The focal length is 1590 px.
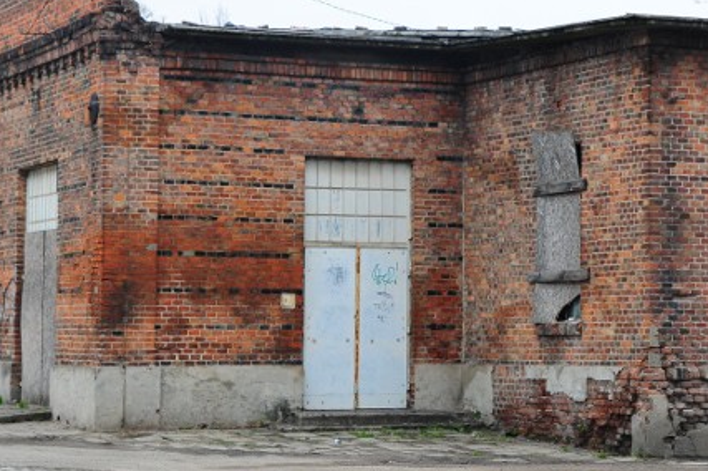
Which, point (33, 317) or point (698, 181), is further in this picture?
point (33, 317)

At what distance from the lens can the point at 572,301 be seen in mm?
18543

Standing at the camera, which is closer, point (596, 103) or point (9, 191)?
point (596, 103)

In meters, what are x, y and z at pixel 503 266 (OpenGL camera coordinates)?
(1.85, -0.38, -19.76)

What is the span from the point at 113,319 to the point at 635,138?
21.7 feet

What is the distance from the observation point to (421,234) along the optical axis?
2055 cm

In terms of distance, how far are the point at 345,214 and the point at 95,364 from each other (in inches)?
142

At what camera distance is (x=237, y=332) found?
19.8 metres

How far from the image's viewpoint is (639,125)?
17552mm

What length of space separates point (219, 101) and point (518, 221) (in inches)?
156

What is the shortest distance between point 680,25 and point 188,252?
6604mm

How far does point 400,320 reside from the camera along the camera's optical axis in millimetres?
20553

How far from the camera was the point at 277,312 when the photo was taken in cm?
2004

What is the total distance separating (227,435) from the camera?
19.1 m

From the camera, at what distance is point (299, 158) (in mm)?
20082

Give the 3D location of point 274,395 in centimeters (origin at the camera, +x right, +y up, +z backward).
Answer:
(-98, -198, -1997)

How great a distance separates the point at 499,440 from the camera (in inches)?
751

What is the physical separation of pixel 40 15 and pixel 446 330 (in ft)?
22.6

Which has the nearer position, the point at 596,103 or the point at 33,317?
the point at 596,103

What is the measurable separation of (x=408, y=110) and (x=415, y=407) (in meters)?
3.81

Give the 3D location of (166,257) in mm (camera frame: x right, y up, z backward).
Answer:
(-2269, -270, -19649)
